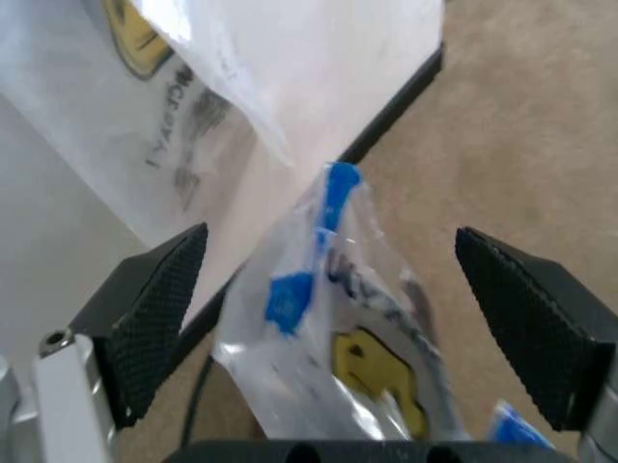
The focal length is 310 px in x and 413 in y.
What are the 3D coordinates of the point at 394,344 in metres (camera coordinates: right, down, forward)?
(0.078, 0.072, 0.278)

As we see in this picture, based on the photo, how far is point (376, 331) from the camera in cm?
28.5

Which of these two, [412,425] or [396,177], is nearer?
[412,425]

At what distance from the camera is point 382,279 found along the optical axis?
28.7 centimetres

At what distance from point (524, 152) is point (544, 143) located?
40 mm

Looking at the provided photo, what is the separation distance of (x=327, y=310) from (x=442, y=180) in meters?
0.433

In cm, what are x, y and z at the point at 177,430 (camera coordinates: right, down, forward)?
(-22.3, 25.2, 54.0)

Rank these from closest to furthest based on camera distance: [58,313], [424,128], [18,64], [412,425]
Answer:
[18,64] → [412,425] → [58,313] → [424,128]

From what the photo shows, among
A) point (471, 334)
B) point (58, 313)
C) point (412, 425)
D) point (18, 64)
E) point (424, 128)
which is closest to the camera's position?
point (18, 64)

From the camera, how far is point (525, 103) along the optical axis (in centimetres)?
64.5

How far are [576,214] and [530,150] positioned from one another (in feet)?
0.395

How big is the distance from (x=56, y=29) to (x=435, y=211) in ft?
1.905

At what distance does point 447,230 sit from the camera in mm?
587

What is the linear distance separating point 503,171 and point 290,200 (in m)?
0.413

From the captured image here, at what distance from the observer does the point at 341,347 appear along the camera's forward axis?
1.000 ft

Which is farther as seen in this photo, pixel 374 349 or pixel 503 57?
pixel 503 57

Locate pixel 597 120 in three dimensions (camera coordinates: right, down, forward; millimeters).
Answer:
(557, -167, 594)

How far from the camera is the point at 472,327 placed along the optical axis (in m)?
0.510

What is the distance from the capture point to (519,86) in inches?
26.18

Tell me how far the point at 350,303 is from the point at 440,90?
57.8 cm

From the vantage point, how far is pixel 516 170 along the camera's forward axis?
595 millimetres

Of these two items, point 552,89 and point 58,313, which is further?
point 552,89

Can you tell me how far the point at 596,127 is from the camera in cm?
58.9
